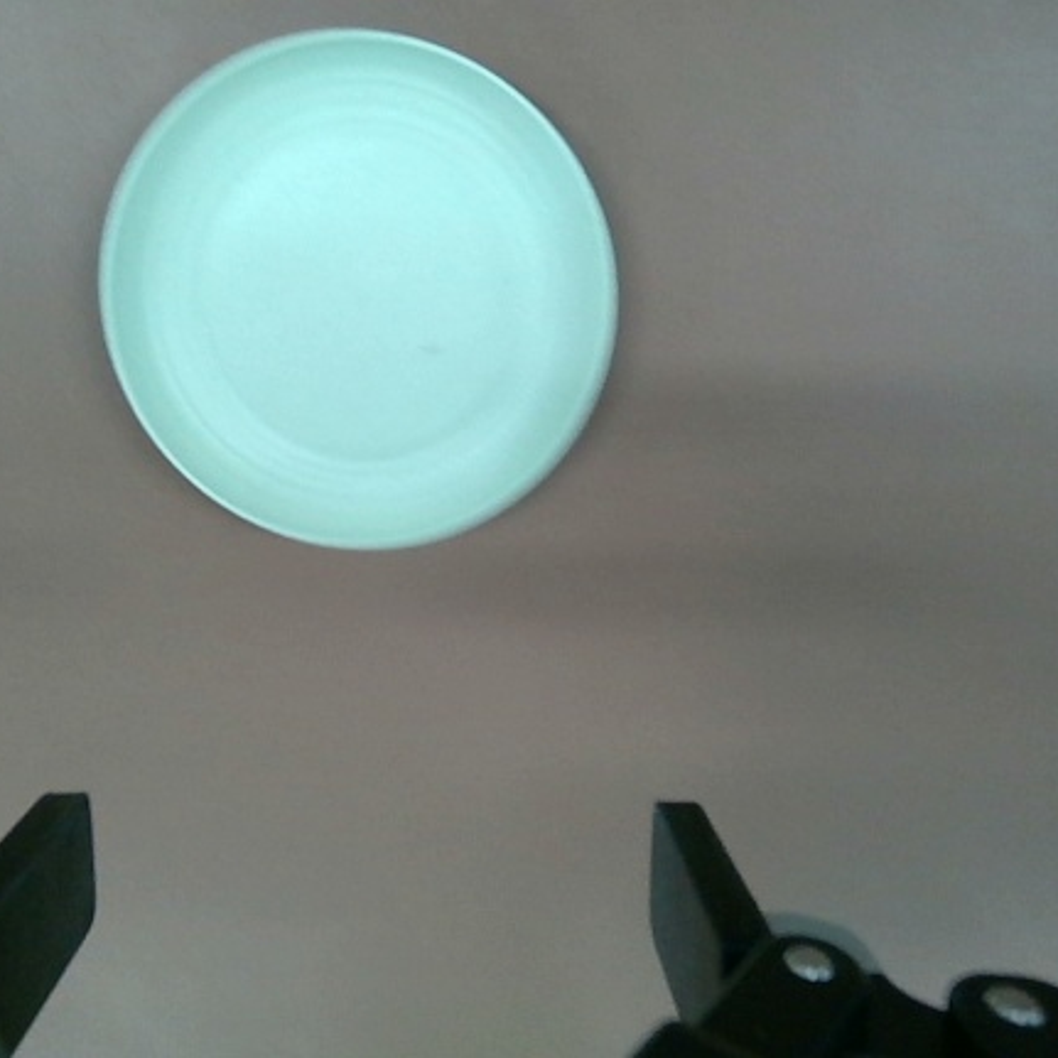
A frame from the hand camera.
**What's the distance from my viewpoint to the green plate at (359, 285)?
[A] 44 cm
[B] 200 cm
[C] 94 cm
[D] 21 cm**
[A] 44 cm

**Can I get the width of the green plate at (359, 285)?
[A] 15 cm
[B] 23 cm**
[B] 23 cm

